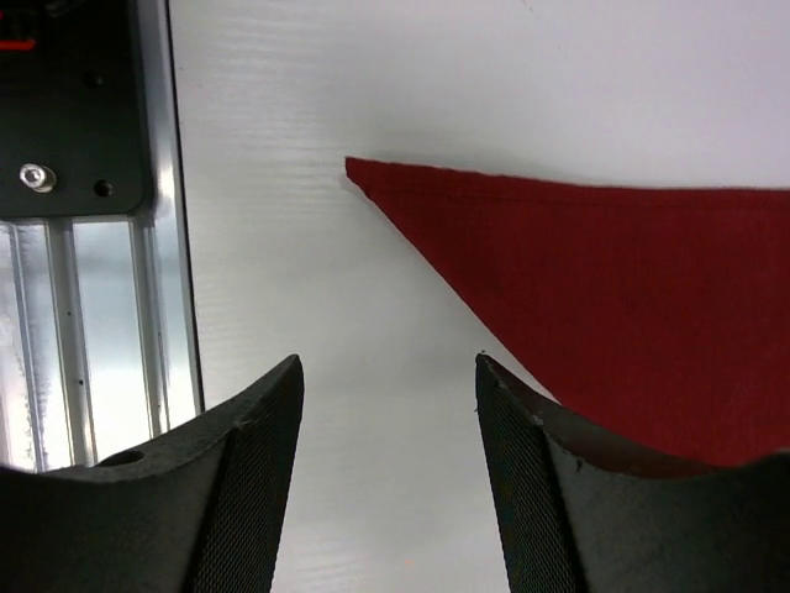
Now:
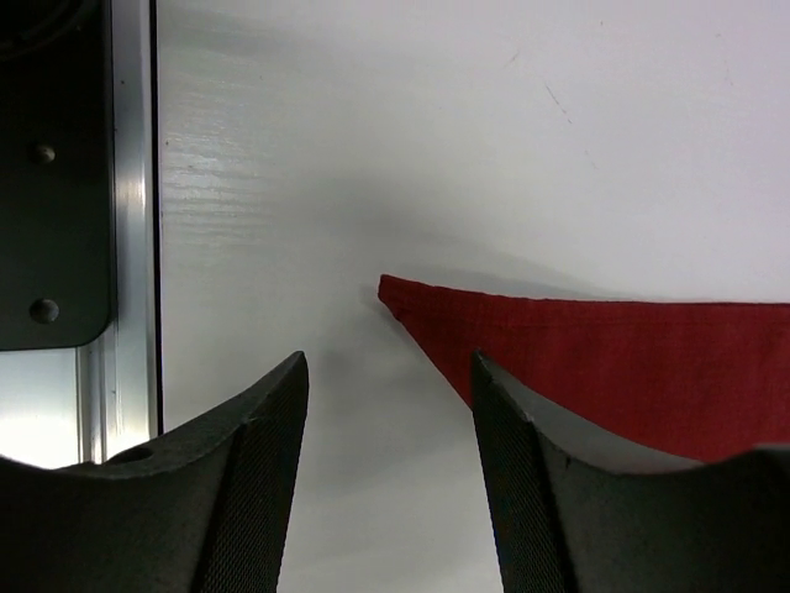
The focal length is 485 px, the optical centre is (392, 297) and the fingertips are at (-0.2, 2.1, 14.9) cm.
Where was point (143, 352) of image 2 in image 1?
[176, 239]
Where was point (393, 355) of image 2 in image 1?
[366, 227]
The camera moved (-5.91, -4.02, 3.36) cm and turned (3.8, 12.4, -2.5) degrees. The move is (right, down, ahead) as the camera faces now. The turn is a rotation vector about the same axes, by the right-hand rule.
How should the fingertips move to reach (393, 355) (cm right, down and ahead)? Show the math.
Match in image 1: (366, 227)
Lens distortion: small
Corrected for the turn = (366, 227) rotated by (-3.8, -12.4, 2.5) degrees = (261, 254)
Shift in x = 261 − 393 = -132 px
Pixels from centre = 261 − 392 = -131 px
Depth = (focal length × move right − pixels from centre × move ahead) / shift = (485 × (-5.91) − (-131) × 3.36) / (-132) = (-2866.35 − (-440.16)) / (-132) = -2426.19 / (-132) = 18.4 cm
Right of the camera = (x − centre x) × depth / focal length = (393 − 392) × 18.4 / 485 = 0.0 cm
Down from the camera = (y − centre y) × depth / focal length = (355 − 297) × 18.4 / 485 = 2.2 cm
Offset = (right, down, depth) − fingertips = (0.0, 2.2, 18.4) − (-0.2, 2.1, 14.9) = (0.2, 0.1, 3.5) cm
Would the fingertips close on that exact spot? no
